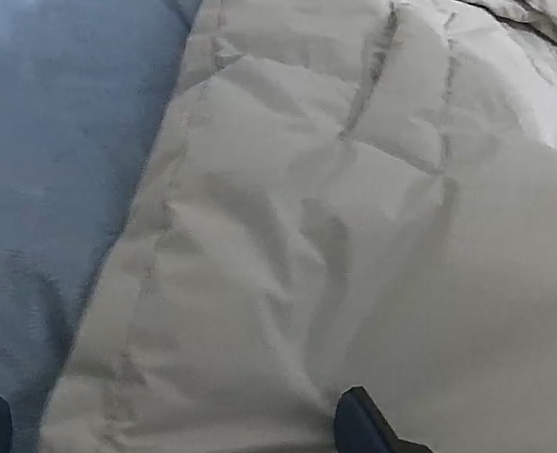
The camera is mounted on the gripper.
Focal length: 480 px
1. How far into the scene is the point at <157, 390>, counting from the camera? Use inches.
4.3 inches.
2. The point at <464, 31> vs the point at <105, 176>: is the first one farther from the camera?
Yes.
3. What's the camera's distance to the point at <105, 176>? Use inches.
7.1 inches.
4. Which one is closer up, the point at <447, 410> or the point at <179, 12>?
The point at <447, 410>.
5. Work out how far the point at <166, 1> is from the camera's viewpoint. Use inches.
11.0 inches.
